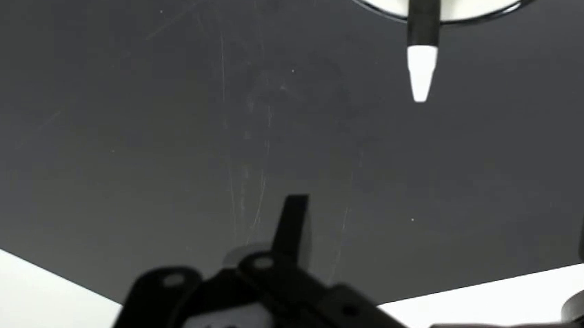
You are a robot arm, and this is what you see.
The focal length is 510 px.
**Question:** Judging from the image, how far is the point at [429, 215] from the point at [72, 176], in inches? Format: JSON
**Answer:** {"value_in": 14}

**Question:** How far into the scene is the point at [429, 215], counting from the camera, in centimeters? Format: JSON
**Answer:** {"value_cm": 43}

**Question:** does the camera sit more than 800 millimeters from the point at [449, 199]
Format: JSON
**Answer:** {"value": false}

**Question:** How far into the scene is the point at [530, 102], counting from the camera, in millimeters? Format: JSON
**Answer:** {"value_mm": 307}

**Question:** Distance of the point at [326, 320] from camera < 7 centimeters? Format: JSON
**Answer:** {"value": false}

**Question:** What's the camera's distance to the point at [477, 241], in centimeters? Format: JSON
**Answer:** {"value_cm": 45}

